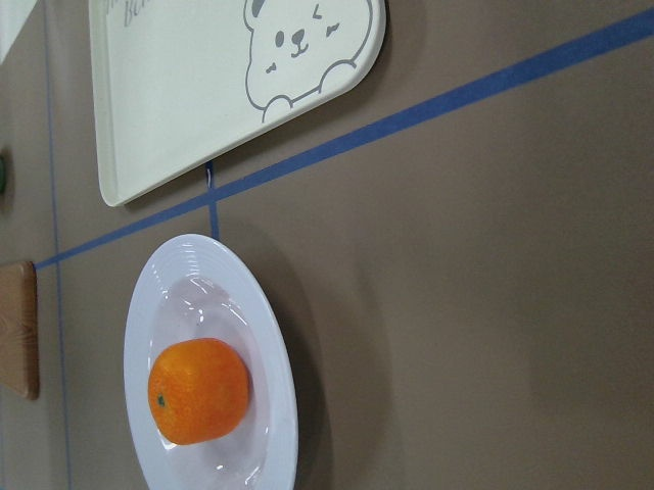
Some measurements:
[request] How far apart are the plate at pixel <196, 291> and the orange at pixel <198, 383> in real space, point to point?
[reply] 7.9 centimetres
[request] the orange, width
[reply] 6.8 centimetres
